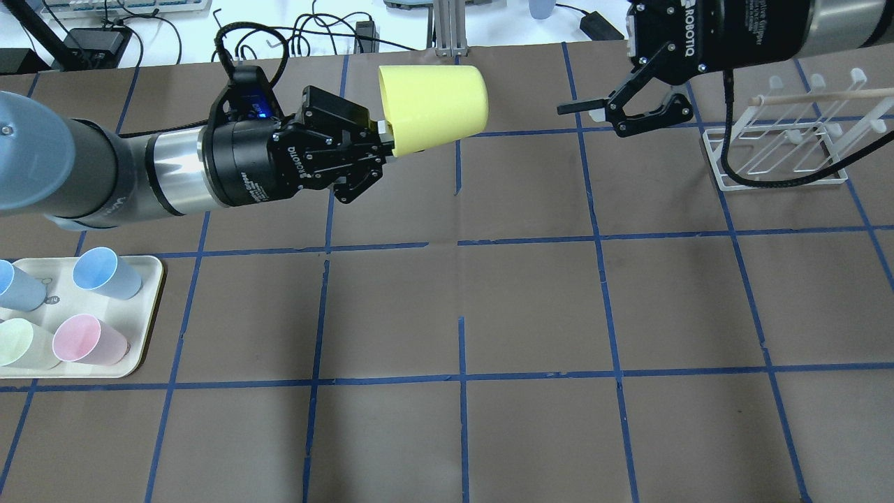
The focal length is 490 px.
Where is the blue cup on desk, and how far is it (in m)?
(540, 9), 1.180 m
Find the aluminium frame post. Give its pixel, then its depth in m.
(450, 33), 1.005 m
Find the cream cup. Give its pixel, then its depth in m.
(23, 344), 0.790 m
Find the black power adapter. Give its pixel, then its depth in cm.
(594, 24), 116.1 cm
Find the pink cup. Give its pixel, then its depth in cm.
(80, 338), 80.7 cm
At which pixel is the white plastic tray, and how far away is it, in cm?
(64, 297), 87.7 cm
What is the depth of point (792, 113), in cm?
91.6
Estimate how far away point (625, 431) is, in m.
0.740
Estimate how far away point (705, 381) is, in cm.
76.6
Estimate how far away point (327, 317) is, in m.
0.838
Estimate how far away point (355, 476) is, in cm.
73.6
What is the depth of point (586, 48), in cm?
104.8
